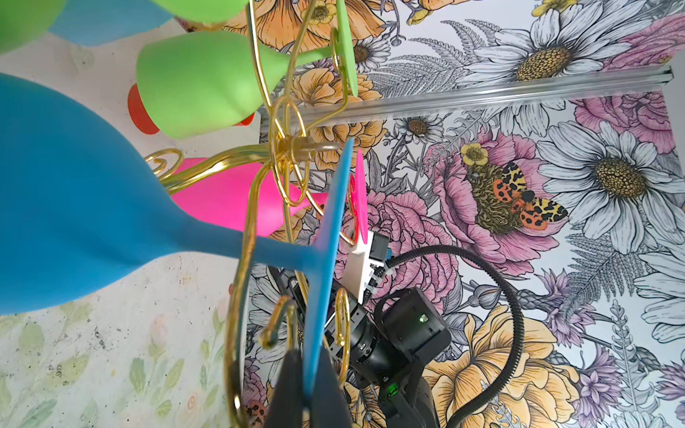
The difference in camera distance, the surface at [392, 120] minus the surface at [587, 47], is 19.5 cm.
The surface at [312, 321] lies at roughly 8.9 cm from the camera.
In this image, the depth of the surface at [487, 254] is roughly 81.9 cm.
